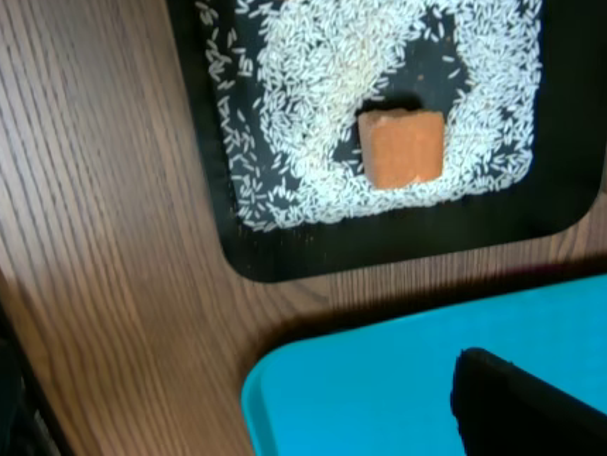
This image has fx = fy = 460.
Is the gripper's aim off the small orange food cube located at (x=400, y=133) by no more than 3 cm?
no
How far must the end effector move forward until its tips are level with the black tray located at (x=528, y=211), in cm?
16.3 cm
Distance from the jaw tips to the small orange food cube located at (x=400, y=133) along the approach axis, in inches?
5.6 in
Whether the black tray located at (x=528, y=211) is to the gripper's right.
yes
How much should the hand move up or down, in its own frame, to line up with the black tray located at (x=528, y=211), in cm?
down by 4.7 cm
